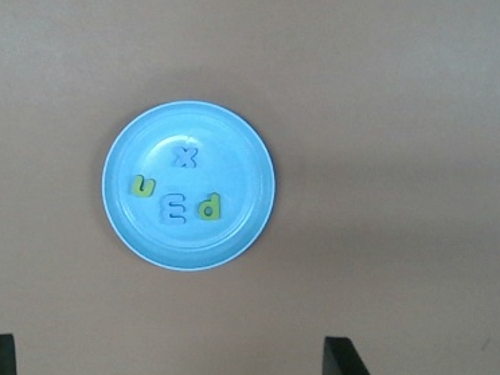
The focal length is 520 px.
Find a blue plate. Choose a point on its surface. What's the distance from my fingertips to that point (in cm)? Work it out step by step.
Where the fingertips would meet: pixel (169, 366), depth ≈ 16.4 cm
Blue plate: pixel (238, 225), depth ≈ 62.5 cm
Ahead = object depth - fingertip depth = 62.5 - 16.4 = 46.1 cm
Right of the fingertips ≈ 5.4 cm
Down from the fingertips ≈ 0.4 cm
Total distance = √(ahead² + right² + down²) = √(46.1² + 5.4² + 0.4²) = 46.4 cm
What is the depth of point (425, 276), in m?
0.649
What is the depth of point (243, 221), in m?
0.624
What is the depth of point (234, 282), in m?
0.645
